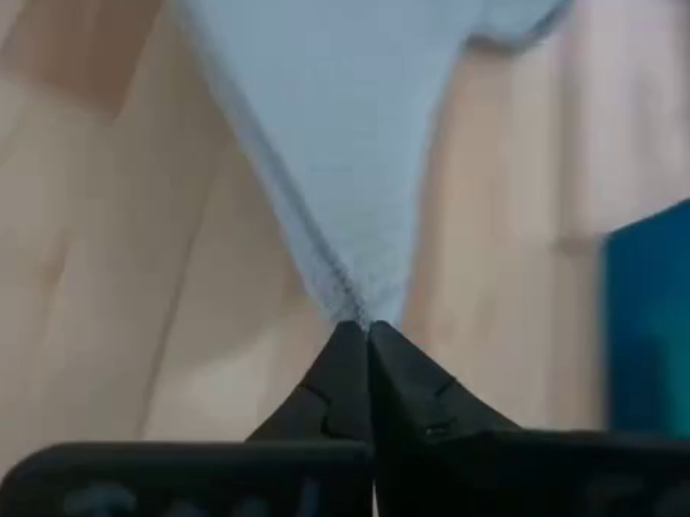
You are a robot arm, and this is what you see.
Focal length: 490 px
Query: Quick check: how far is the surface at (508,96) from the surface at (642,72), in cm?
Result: 19.6 cm
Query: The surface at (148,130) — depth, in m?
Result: 0.194 m
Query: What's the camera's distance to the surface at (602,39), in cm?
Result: 41.4 cm
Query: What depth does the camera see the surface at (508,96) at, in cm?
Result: 32.8 cm
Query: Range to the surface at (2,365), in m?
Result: 0.151 m
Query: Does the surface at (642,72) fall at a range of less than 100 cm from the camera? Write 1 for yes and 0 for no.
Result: 1
